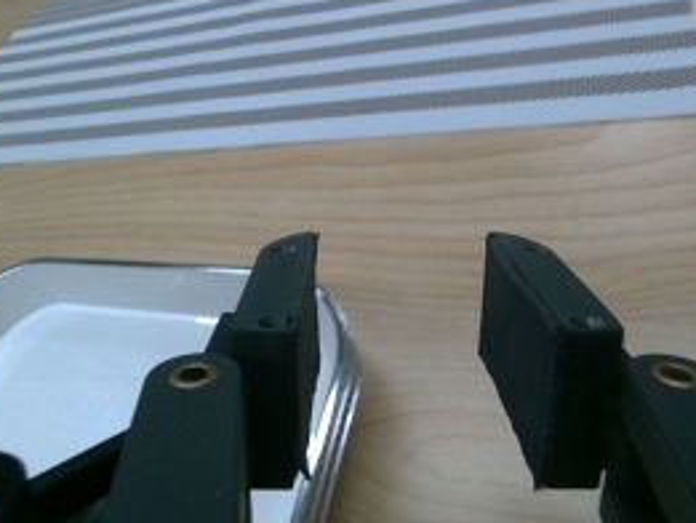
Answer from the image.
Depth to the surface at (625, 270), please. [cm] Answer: 17.1 centimeters
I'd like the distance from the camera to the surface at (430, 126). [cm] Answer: 23.4 centimeters
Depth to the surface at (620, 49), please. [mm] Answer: 227 millimeters
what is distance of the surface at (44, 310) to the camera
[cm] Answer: 22.3 centimeters
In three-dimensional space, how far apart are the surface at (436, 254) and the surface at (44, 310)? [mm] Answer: 150 millimeters
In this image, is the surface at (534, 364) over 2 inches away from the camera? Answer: Yes
